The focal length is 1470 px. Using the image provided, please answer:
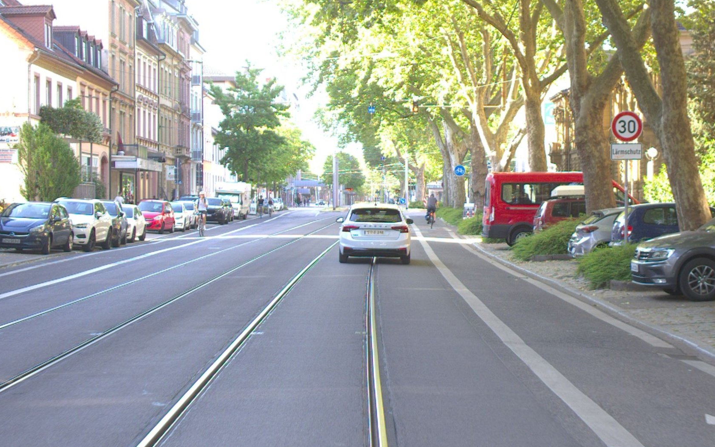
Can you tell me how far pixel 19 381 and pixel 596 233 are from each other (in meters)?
22.5

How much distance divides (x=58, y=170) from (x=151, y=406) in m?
56.8

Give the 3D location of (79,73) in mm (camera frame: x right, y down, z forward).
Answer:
(-14375, -7695, 75943)

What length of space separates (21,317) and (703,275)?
10.8 metres

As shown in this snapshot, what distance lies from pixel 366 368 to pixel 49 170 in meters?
56.0

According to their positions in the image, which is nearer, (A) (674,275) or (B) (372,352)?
(B) (372,352)

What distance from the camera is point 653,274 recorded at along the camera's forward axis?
79.2 ft

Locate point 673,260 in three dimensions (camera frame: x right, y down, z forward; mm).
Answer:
(5106, 594, 23700)

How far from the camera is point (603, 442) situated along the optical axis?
971 centimetres

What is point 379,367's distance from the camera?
13674mm

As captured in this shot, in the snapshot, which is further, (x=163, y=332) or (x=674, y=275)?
(x=674, y=275)

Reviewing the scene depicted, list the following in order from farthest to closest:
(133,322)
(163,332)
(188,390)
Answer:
(133,322) → (163,332) → (188,390)

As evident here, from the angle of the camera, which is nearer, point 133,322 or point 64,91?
point 133,322

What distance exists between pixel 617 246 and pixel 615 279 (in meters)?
1.59

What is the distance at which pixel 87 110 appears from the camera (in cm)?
6979

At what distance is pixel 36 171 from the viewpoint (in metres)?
67.0

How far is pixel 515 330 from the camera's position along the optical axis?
1792 centimetres

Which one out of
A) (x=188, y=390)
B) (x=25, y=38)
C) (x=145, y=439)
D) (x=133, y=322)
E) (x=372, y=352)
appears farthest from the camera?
(x=25, y=38)

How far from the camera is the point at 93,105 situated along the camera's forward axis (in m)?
70.2

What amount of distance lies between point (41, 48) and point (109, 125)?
28.4 ft

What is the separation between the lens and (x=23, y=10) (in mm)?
72007

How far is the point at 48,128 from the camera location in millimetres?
66814

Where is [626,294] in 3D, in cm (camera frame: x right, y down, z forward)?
(468, 123, 2550)
